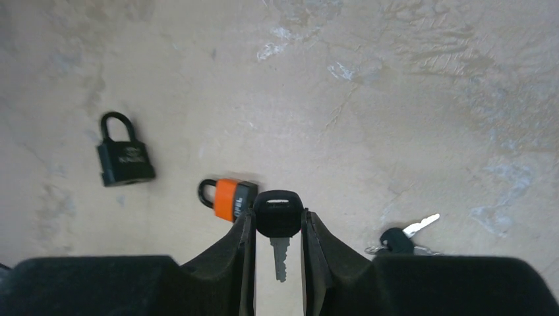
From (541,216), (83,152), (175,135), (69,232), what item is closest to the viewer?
(541,216)

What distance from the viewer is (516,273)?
0.108 ft

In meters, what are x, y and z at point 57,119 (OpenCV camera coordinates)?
(-0.332, -0.062, 0.412)

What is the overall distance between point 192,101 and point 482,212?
30.1cm

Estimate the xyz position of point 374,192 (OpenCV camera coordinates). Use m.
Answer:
(0.082, 0.028, 0.260)

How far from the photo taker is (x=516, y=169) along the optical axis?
0.719 ft

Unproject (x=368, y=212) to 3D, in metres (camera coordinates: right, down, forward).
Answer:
(0.077, 0.047, 0.264)

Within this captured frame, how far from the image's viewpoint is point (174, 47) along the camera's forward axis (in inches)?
12.71

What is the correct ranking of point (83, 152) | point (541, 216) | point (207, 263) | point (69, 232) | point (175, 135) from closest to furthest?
point (207, 263) → point (541, 216) → point (175, 135) → point (83, 152) → point (69, 232)

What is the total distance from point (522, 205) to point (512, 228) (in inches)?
0.80

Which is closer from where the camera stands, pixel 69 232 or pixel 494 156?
pixel 494 156

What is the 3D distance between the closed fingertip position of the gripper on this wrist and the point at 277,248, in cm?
2.3

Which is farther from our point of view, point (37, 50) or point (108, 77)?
point (37, 50)

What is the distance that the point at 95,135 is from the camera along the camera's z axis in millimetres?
386

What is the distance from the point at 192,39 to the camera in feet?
1.024

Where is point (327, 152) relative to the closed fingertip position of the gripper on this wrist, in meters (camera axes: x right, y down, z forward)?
(0.043, -0.035, 0.124)

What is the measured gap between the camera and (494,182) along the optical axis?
8.87 inches

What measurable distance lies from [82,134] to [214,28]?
0.251 meters

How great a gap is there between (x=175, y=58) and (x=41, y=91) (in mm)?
252

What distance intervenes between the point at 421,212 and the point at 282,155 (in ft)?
0.452

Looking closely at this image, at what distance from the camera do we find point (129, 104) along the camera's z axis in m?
0.357

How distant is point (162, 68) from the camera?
0.332 m

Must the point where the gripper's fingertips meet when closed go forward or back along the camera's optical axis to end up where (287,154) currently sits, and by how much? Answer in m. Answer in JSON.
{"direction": "forward", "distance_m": 0.139}

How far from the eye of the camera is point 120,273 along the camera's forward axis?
0.033 m

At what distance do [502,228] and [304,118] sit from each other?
0.188m

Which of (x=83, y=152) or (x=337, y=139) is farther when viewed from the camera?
(x=83, y=152)

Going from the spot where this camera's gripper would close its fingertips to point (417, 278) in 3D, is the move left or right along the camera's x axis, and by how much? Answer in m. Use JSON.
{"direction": "right", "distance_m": 0.017}
